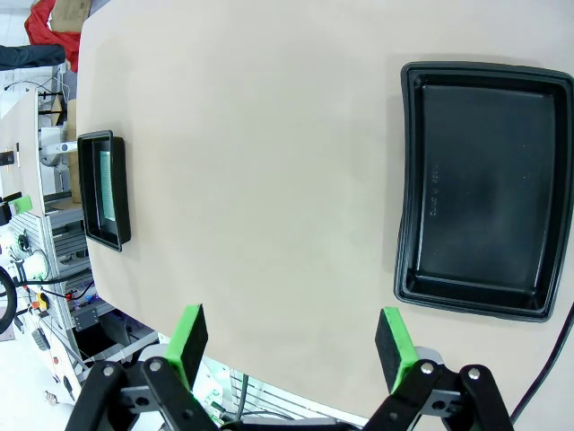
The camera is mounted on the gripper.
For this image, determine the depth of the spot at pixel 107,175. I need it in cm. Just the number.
48.1
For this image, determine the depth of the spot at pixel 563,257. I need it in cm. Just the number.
17.4
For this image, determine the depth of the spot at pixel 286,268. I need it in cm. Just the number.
34.0
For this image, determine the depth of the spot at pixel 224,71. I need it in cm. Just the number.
32.6
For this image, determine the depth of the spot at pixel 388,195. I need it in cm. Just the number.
26.9
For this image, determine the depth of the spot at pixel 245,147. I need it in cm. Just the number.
33.3
